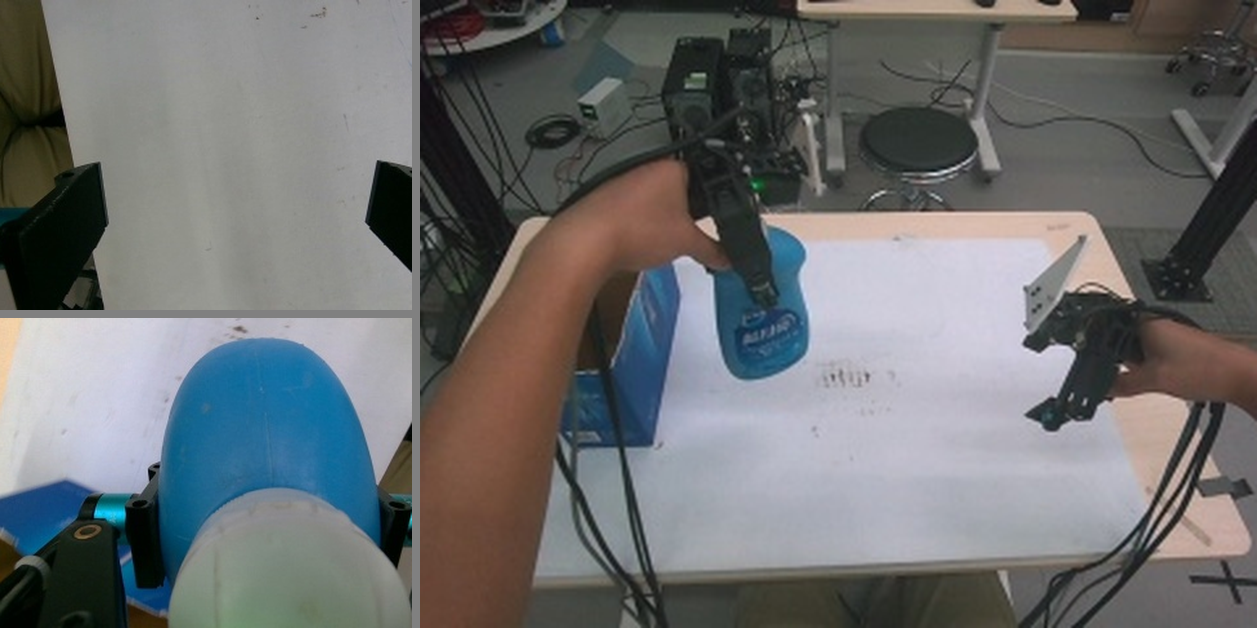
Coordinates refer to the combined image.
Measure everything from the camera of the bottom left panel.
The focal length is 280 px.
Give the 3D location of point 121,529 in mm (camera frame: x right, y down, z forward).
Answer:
(-29, 19, 99)

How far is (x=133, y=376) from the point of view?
1.202 ft

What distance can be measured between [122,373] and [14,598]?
1.112 feet

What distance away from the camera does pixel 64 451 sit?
0.399 metres

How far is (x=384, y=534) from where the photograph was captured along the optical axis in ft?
0.294

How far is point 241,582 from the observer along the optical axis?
5.6 cm

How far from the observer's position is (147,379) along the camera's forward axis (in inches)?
14.33

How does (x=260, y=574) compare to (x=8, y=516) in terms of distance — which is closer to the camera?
(x=260, y=574)

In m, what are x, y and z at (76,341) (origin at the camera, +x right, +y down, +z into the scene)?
(-0.164, -0.167, 0.370)

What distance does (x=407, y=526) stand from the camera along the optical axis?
8.7 centimetres

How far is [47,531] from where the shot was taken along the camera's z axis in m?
0.271

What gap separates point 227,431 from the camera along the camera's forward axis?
8.9 cm

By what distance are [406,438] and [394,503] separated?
1.799ft

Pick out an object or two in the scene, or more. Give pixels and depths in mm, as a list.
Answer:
- white cap (291,575): 56 mm

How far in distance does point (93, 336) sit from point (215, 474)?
359mm

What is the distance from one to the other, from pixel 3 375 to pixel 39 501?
197 millimetres

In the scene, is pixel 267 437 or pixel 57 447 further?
pixel 57 447

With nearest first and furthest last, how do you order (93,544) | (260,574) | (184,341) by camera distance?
(260,574) < (93,544) < (184,341)
